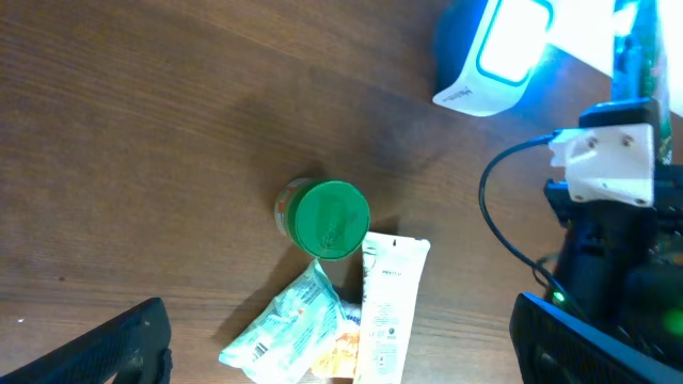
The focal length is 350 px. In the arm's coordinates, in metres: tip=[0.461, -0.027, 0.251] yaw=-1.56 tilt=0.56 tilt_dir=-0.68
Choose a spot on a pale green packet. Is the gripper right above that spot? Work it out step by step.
Pale green packet: pixel (292, 332)
Spot straight below the gripper: (240, 217)
Gap right in the image: about 0.046 m
Gap up in the image: about -0.110 m
Image right, in the arm's axes = (cos(yaw), sin(yaw)) = (cos(-1.56), sin(-1.56)) = (0.011, -1.000)
Image up, in the arm's axes = (-sin(yaw), cos(yaw)) = (1.000, 0.011)
Move = gap right * image right + gap up * image up = 0.046 * (0.011, -1.000) + (-0.110) * (1.000, 0.011) = (-0.109, -0.047) m
New position = tip + move = (0.461, -0.027) + (-0.109, -0.047) = (0.352, -0.074) m
Length of the move = sqrt((-0.109)^2 + (-0.047)^2) = 0.119 m
Lined up (within 0.02 m)? 0.119 >= 0.02, so no
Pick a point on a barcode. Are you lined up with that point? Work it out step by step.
Barcode: pixel (259, 351)
Spot straight below the gripper: (240, 217)
Gap right in the image: about 0.016 m
Gap up in the image: about -0.126 m
Image right, in the arm's axes = (cos(yaw), sin(yaw)) = (cos(-1.56), sin(-1.56)) = (0.011, -1.000)
Image up, in the arm's axes = (-sin(yaw), cos(yaw)) = (1.000, 0.011)
Move = gap right * image right + gap up * image up = 0.016 * (0.011, -1.000) + (-0.126) * (1.000, 0.011) = (-0.126, -0.017) m
New position = tip + move = (0.461, -0.027) + (-0.126, -0.017) = (0.335, -0.044) m
Length of the move = sqrt((-0.126)^2 + (-0.017)^2) = 0.127 m
Lined up (within 0.02 m)? 0.127 >= 0.02, so no
